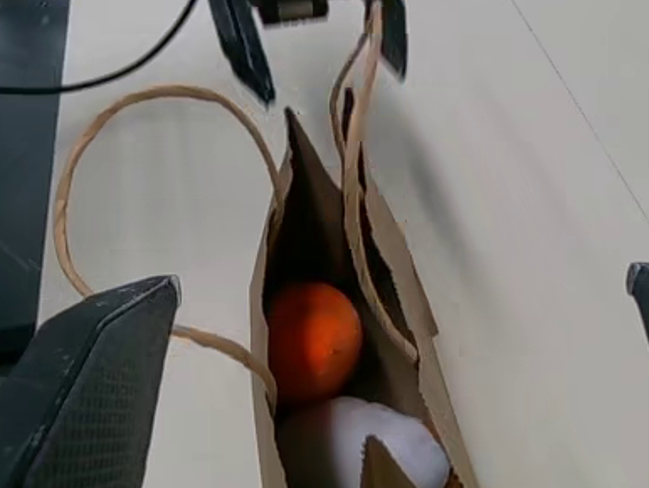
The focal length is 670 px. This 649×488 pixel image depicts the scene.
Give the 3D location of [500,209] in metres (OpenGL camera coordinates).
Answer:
(0.115, 0.023, -0.426)

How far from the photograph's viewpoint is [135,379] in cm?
8.5

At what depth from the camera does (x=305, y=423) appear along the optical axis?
1.026 feet

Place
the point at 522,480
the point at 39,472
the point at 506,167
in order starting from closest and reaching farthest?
the point at 39,472, the point at 522,480, the point at 506,167

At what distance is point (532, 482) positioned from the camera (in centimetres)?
33.0

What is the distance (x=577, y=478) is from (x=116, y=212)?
1.047ft

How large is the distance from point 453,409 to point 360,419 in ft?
0.219

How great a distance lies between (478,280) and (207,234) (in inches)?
6.81

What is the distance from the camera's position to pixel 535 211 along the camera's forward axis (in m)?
0.424

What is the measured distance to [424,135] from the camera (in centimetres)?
46.5

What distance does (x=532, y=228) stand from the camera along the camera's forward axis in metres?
0.417

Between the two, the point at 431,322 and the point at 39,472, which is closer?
the point at 39,472

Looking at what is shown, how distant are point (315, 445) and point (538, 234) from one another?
0.666 ft

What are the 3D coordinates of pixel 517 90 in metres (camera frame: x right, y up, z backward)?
(0.146, 0.116, -0.487)

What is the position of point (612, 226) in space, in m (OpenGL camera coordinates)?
(0.185, 0.011, -0.414)

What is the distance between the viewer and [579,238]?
0.410 meters

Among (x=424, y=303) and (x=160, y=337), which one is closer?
(x=160, y=337)

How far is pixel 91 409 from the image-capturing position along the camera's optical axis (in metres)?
0.072

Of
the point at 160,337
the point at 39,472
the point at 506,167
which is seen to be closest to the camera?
the point at 39,472

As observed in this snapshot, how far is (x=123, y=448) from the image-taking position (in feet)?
0.263

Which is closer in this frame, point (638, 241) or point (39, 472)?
point (39, 472)

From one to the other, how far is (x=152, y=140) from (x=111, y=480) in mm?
420

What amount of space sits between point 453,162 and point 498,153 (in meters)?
0.033
